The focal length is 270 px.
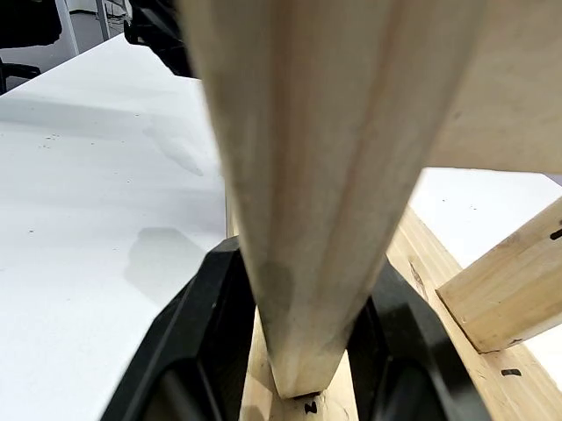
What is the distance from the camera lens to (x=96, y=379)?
0.113 meters

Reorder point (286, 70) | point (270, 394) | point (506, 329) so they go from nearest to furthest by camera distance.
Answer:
1. point (286, 70)
2. point (270, 394)
3. point (506, 329)

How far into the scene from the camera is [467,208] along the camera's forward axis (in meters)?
0.284

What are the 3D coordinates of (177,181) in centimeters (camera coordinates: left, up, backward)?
(9.8, 3.5, -22.8)

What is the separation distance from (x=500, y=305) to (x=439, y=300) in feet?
0.129

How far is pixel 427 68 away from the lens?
0.033m

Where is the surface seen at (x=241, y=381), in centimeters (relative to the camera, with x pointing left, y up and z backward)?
(1.4, -4.3, -7.2)

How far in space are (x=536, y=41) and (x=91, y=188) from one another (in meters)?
0.253

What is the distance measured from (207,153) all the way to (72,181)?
4.46 inches

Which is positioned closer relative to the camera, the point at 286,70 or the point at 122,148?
the point at 286,70

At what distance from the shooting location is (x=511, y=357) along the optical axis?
154 millimetres

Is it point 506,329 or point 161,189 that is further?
point 161,189

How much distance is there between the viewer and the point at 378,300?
0.060 meters

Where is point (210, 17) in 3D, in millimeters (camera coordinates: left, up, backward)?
(9, 24, -31)

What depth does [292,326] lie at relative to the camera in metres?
0.065

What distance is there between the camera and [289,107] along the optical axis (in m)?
0.035

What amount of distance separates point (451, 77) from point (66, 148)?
0.999 feet

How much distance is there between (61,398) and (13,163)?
204mm

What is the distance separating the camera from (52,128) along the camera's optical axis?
259 mm

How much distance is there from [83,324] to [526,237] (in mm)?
221

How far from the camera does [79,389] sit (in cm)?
10.9

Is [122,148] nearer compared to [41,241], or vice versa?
[41,241]

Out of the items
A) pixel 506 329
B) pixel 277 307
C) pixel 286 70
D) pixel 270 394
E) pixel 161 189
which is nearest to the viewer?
pixel 286 70
